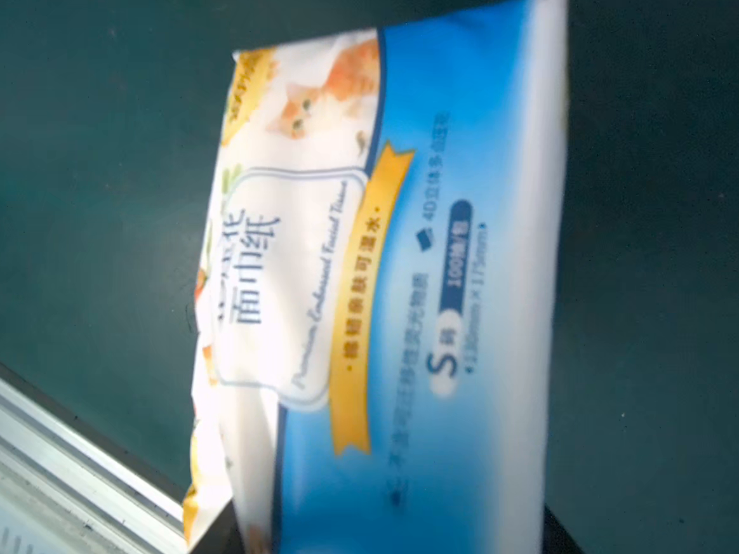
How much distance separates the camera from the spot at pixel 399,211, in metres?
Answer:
approx. 0.068 m
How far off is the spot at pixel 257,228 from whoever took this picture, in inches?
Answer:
approx. 3.0 in
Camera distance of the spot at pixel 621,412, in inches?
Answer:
approx. 7.8 in
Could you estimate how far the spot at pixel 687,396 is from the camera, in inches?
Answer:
approx. 7.4 in
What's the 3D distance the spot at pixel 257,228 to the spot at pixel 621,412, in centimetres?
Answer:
approx. 19.4 cm
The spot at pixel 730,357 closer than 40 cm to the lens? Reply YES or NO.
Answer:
YES
